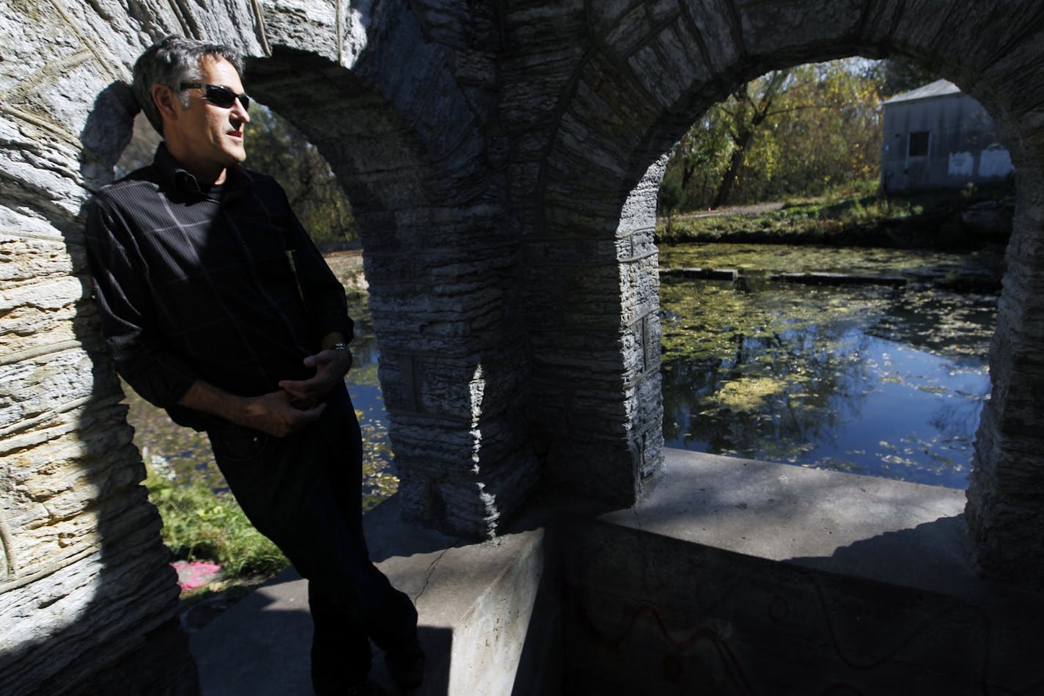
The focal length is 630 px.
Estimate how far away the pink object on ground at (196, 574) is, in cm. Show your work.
Opposite edges: (172, 566), (220, 566)
Physical span ≈ 30.0 cm
Span in pixels = 220 - 172 = 48 px
Depth = focal length × physical span / span in pixels = 630 × 30.0 / 48 = 393.8 cm
